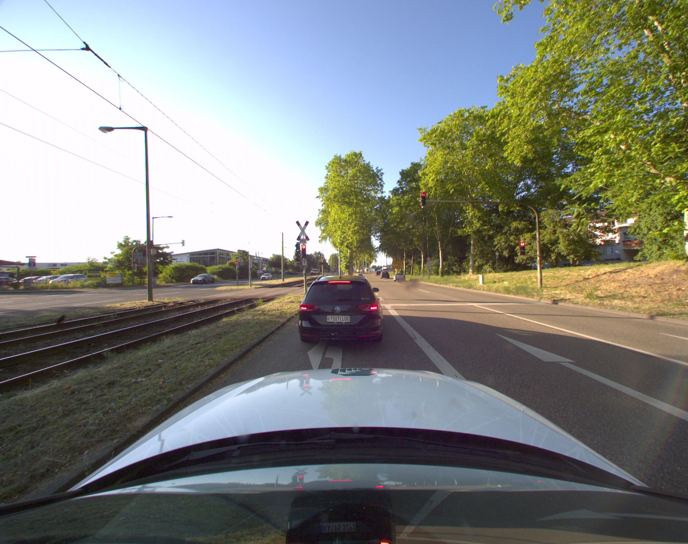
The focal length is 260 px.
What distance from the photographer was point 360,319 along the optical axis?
485 cm

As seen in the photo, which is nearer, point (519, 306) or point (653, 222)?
point (519, 306)

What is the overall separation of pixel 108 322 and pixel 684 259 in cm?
2278

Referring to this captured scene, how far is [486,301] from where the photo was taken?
40.7ft

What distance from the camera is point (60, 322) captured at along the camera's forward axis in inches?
359

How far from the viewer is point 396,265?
221ft

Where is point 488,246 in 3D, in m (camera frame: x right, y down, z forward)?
(17.99, -3.06, 33.24)

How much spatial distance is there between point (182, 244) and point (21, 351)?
32879 mm

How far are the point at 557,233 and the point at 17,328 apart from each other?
35.3 meters

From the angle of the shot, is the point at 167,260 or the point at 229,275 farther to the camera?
the point at 229,275

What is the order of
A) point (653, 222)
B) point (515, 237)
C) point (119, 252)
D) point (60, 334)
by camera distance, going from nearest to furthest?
point (60, 334), point (653, 222), point (515, 237), point (119, 252)

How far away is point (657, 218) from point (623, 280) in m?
7.61

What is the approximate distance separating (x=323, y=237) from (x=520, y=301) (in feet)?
173

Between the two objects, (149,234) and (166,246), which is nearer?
(149,234)

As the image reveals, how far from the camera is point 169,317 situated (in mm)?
9927

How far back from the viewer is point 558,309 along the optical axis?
32.2 feet

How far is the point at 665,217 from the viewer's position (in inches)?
606

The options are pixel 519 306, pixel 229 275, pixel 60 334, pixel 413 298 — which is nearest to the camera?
pixel 60 334

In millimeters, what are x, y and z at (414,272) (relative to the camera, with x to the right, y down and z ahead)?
(18526, 571, 73055)

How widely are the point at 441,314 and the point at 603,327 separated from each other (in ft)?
13.3

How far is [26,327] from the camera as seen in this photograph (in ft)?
26.8

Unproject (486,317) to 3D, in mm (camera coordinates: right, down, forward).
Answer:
(4446, 1508, 8312)

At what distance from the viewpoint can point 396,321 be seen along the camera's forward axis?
7.81 m
